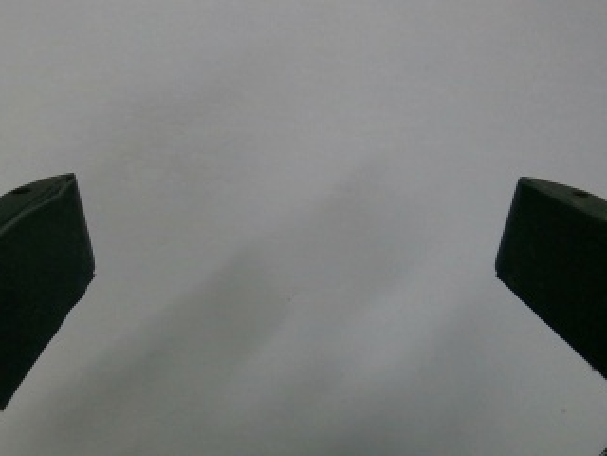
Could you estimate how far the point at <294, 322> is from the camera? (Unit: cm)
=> 14.2 cm
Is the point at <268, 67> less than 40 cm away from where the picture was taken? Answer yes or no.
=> yes
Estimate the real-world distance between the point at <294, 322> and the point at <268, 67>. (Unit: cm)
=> 10.9 cm
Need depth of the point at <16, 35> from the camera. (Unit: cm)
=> 16.6 cm
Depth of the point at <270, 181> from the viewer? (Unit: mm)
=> 159 mm
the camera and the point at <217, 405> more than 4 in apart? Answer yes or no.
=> yes
